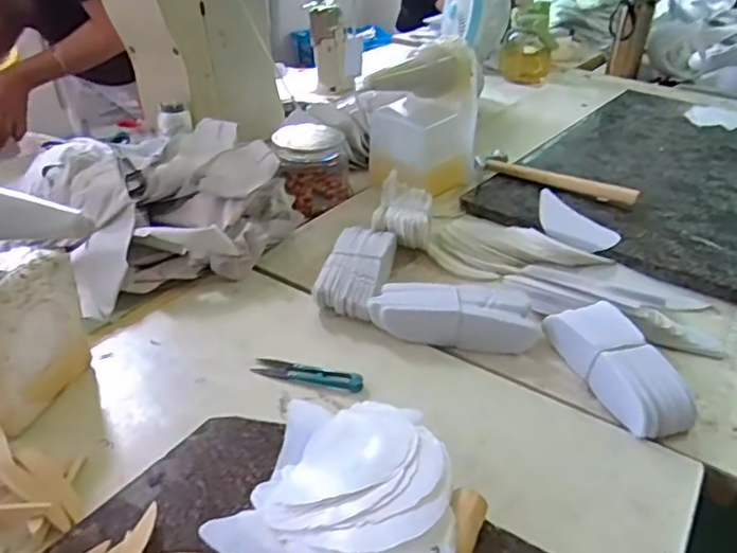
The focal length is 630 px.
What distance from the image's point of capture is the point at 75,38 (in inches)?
44.15

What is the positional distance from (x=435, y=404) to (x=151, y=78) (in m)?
0.683

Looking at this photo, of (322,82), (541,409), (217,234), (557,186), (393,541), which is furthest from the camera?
(322,82)

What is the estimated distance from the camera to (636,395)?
525 mm

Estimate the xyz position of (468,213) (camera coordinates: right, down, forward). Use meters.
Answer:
(0.135, -0.085, 0.849)

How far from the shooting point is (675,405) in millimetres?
524

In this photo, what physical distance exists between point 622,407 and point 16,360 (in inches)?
19.17

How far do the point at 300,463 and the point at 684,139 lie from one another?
3.066 ft

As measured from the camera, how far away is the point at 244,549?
15.18 inches

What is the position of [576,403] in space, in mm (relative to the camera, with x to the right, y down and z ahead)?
(186, 113, 561)

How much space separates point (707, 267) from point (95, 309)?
670 millimetres

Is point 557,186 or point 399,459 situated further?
point 557,186

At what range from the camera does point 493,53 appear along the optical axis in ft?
4.803

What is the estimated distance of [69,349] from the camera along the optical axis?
1.723ft

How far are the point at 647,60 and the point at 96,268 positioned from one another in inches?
51.03

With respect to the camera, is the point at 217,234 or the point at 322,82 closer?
the point at 217,234

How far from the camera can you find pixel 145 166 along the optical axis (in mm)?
712

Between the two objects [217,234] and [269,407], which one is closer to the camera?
[269,407]

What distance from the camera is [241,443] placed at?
47.4cm

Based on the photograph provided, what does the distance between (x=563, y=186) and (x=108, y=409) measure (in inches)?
25.68

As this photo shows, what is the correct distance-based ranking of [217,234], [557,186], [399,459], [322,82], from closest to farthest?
[399,459] → [217,234] → [557,186] → [322,82]

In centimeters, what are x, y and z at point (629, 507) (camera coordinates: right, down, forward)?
(19.2, 17.1, 46.3)

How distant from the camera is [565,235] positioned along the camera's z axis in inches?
30.80
